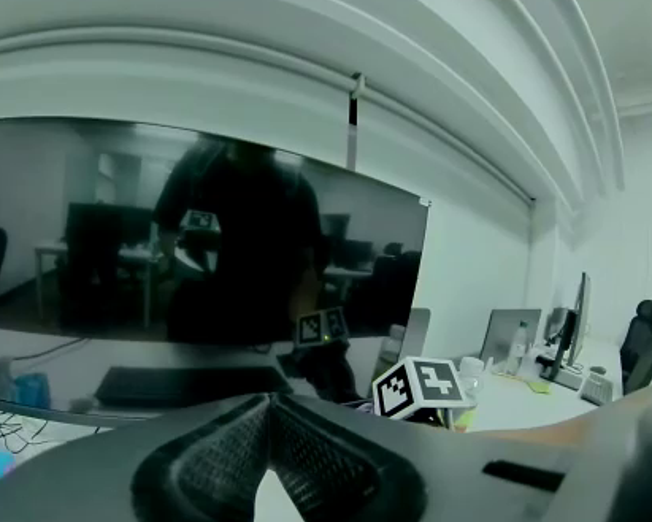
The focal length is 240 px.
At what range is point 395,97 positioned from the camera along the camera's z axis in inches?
36.89

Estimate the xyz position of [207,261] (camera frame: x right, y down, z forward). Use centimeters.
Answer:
(-13.0, -0.1, 24.3)

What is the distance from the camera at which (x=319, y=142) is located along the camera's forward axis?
79.8cm

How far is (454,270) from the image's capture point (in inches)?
46.65

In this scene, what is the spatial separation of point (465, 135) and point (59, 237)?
1.532 m

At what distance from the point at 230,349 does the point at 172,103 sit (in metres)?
0.731

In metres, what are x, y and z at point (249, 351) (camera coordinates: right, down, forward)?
(-0.094, 0.116, 0.281)

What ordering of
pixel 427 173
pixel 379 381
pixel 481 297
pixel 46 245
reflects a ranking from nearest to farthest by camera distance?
1. pixel 46 245
2. pixel 379 381
3. pixel 427 173
4. pixel 481 297

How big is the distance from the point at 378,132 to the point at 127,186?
950mm

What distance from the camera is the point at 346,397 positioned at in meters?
0.378

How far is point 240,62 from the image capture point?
648mm

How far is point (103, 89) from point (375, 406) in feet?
3.297

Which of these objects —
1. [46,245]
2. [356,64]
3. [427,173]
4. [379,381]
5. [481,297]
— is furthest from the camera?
[481,297]

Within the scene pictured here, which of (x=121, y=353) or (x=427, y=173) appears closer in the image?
(x=121, y=353)

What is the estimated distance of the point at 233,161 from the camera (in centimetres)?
24.7

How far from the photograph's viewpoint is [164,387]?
226 millimetres

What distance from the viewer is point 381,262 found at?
376mm

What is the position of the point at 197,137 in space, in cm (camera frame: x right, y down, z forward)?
(-13.4, -14.0, 22.3)

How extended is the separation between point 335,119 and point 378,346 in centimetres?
78.7

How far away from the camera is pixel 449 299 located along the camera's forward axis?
1.176m

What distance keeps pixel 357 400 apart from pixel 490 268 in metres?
1.394

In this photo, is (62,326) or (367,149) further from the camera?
(367,149)

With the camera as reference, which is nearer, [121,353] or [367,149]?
[121,353]
